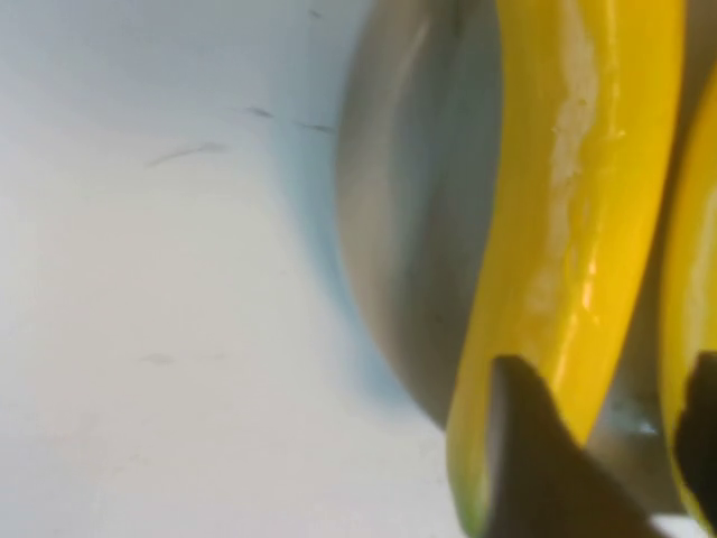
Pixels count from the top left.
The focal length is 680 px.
The spot at 701,46 and the spot at 26,285: which of them is farther from the lens? Answer: The spot at 26,285
The spot at 525,303 and the spot at 459,230: which of them is farther from the lens? Answer: The spot at 459,230
The spot at 475,372 and the spot at 523,380: which of them is farther from the lens? Answer: The spot at 475,372
Let me know the depth of the spot at 500,324. Answer: 16.1 cm
What is the distance between the spot at 701,46 and the spot at 523,380, measured point to point? Answer: 12.1 cm
